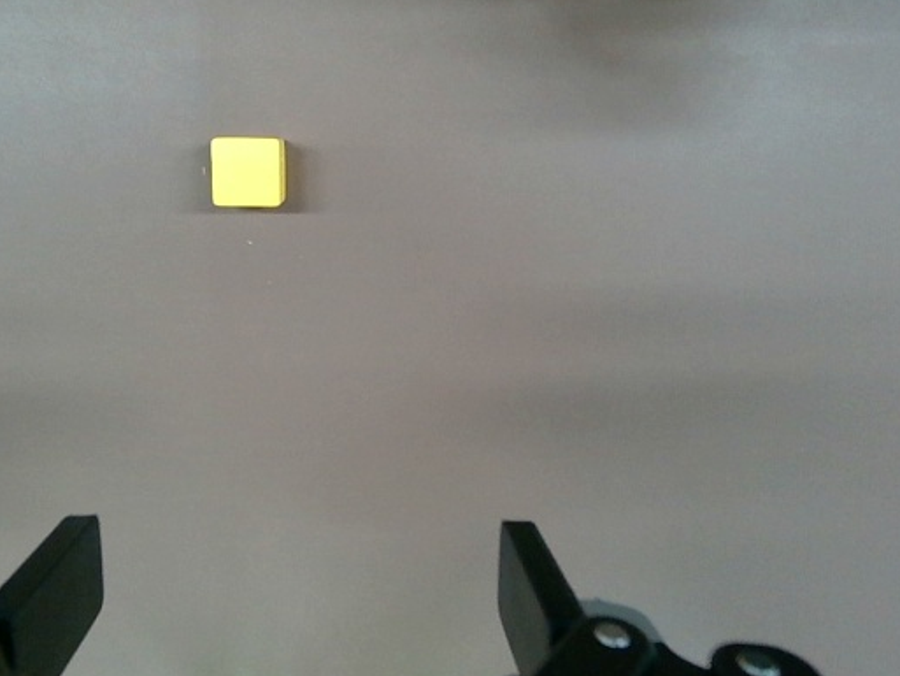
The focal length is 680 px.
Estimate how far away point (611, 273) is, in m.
0.561
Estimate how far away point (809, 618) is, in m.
0.628
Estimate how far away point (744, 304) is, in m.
0.567
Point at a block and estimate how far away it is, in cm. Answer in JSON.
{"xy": [251, 171], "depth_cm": 49.7}
